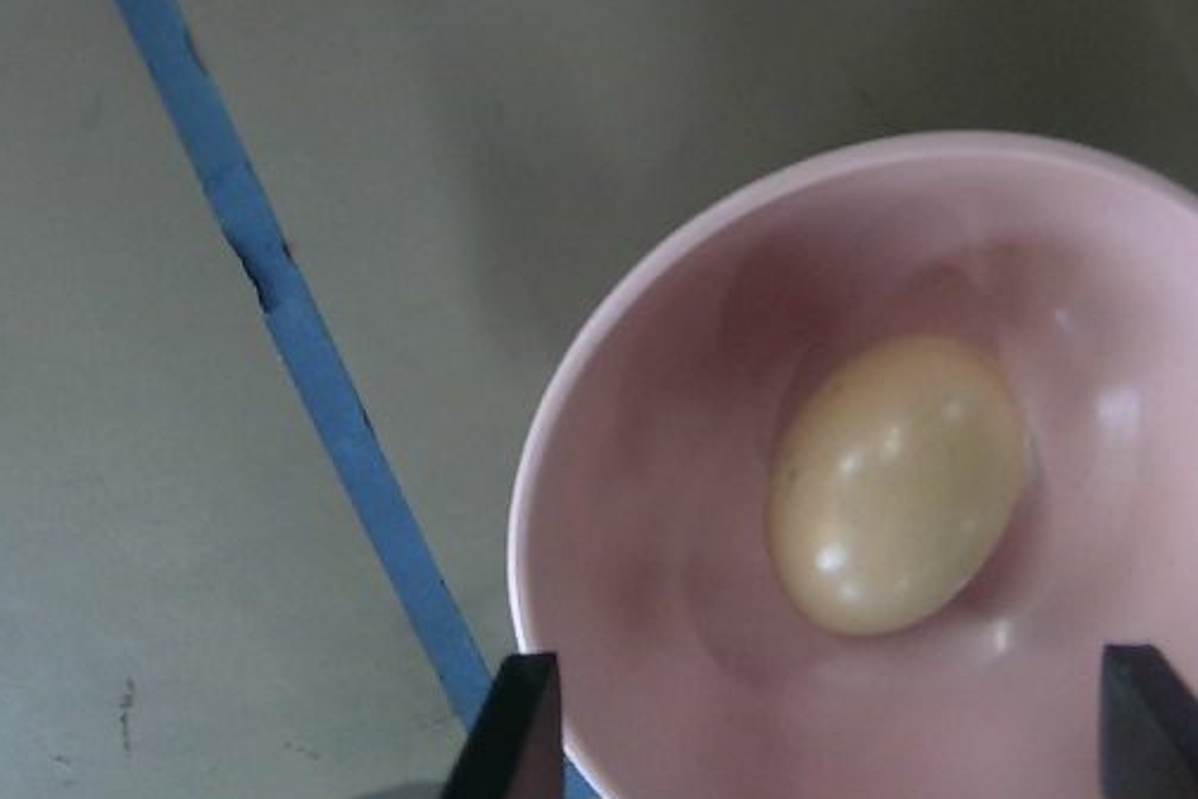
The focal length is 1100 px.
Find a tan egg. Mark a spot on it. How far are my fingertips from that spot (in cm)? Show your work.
Where the fingertips would meet: at (823, 693), depth ~ 16.0 cm
Tan egg: at (904, 460), depth ~ 19.7 cm
Ahead = object depth - fingertip depth = 19.7 - 16.0 = 3.7 cm
Right of the fingertips ~ 1.7 cm
Down from the fingertips ~ -2.9 cm
Straight-line distance = sqrt(ahead**2 + right**2 + down**2) = sqrt(3.7**2 + 1.7**2 + (-2.9)**2) = 5.0 cm
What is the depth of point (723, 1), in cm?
20.1
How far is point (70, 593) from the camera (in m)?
0.22
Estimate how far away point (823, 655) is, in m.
0.22
